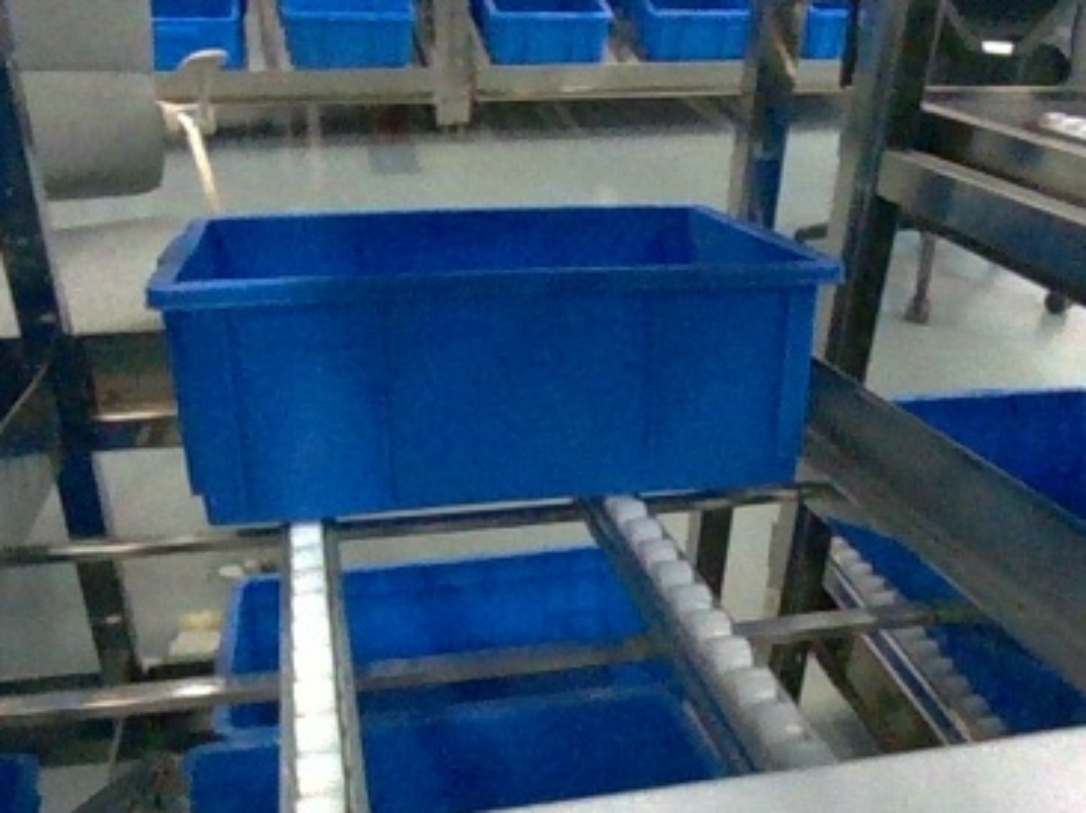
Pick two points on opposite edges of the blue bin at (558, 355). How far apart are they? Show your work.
Real size ≈ 43.1 cm
Edge pixels: (173, 373), (808, 344)
Apparent size = sqrt((808 - 173)^2 + (373 - 344)^2) = 636 px
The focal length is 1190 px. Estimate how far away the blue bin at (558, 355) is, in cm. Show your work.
Depth = focal length * real size / apparent size = 1190 * 43.1 / 636 = 80.6 cm
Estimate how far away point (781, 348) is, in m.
0.840
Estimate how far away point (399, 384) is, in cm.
79.0
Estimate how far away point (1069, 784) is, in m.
0.471
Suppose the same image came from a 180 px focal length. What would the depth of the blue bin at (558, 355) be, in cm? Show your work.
Depth = focal length * real size / apparent size = 180 * 43.1 / 636 = 12.2 cm
